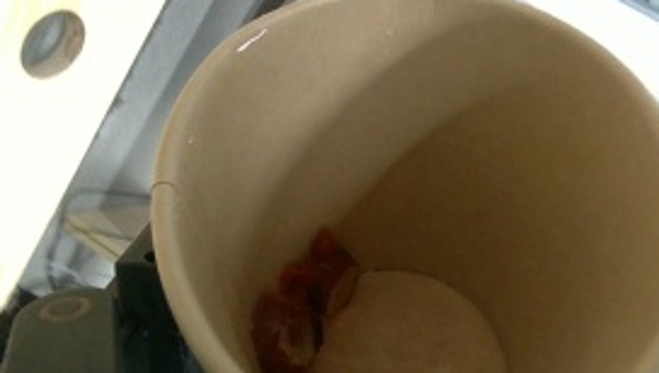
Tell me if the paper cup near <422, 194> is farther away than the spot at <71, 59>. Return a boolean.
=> false
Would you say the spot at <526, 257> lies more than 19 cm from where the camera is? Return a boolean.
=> false
